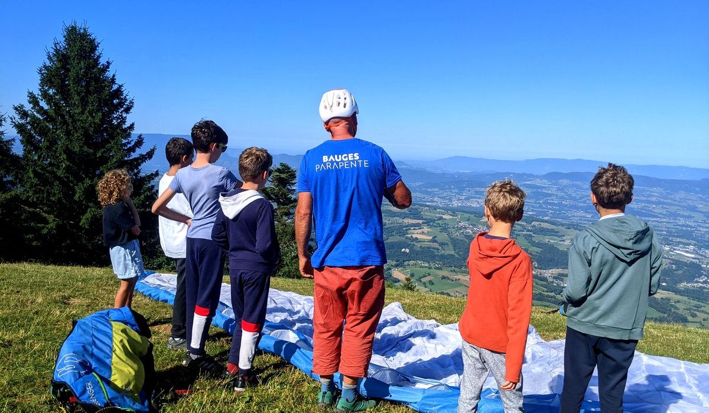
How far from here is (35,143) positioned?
28250 millimetres

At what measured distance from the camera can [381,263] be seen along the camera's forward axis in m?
3.37

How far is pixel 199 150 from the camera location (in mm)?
4266

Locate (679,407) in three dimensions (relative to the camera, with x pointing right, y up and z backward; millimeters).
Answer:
(2942, -1825, -3979)

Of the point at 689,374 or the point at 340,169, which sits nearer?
the point at 340,169

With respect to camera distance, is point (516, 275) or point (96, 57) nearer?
point (516, 275)

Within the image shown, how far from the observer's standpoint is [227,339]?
5293mm

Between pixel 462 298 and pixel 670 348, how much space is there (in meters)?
4.96

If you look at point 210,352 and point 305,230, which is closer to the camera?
point 305,230

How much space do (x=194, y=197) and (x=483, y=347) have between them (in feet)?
9.69

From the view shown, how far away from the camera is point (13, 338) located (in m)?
4.64

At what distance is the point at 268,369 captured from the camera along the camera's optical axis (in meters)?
4.43

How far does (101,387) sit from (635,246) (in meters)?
3.84

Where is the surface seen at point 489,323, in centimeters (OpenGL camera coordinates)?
(90, -78, -293)

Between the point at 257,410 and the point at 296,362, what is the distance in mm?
905

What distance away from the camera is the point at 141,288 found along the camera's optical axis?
7.54 m

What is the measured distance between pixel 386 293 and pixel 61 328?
276 inches

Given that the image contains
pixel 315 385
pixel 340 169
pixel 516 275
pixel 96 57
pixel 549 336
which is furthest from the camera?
pixel 96 57

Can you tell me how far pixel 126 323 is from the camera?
3.78 meters

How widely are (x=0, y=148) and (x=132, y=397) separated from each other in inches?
1097

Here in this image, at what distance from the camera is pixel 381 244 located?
3.40 metres

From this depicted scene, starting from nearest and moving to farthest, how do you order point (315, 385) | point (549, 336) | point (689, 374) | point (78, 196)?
point (315, 385) → point (689, 374) → point (549, 336) → point (78, 196)

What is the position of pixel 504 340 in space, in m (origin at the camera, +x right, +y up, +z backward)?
(0.99, -0.89, -2.90)
